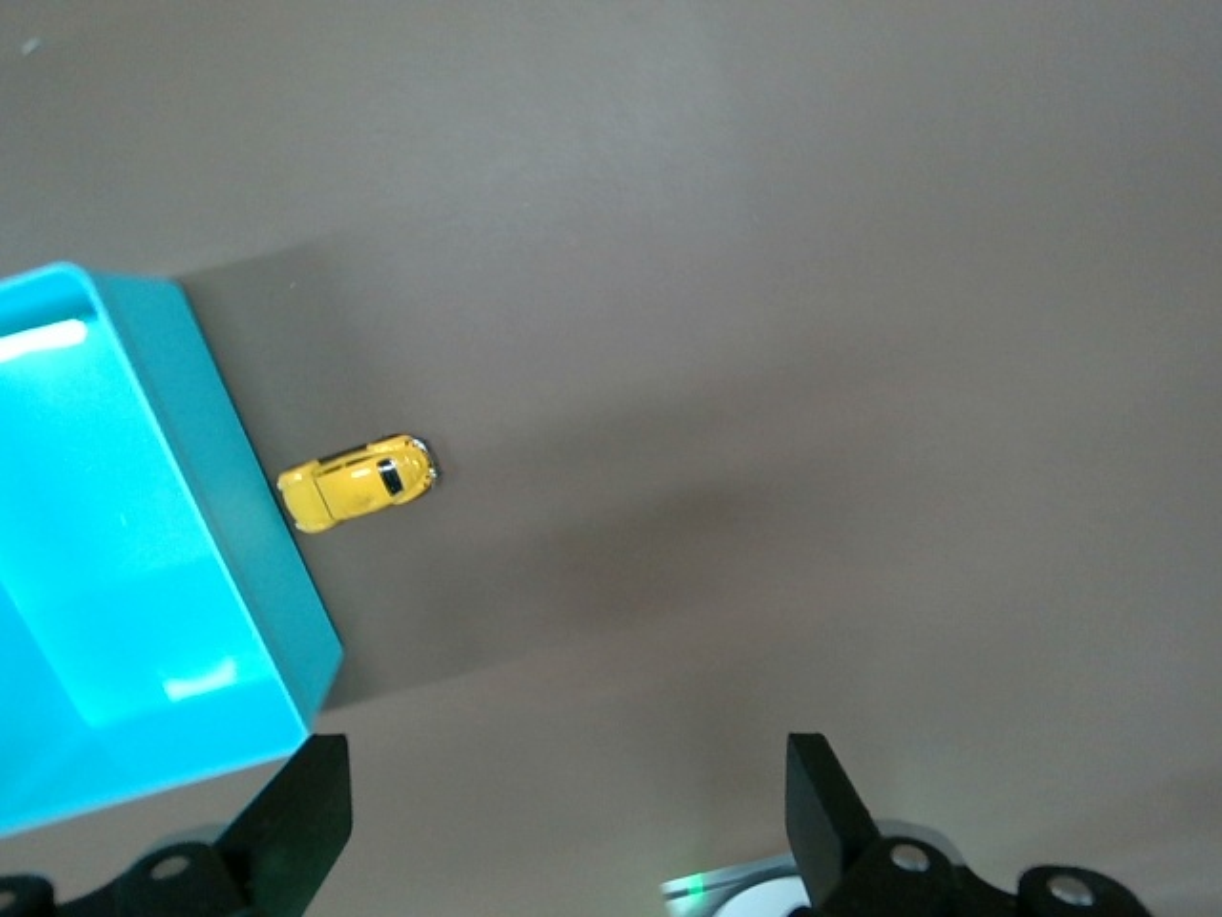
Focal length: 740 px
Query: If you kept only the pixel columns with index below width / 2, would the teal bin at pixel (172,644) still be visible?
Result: yes
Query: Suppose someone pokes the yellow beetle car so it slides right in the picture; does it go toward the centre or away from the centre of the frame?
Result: toward the centre
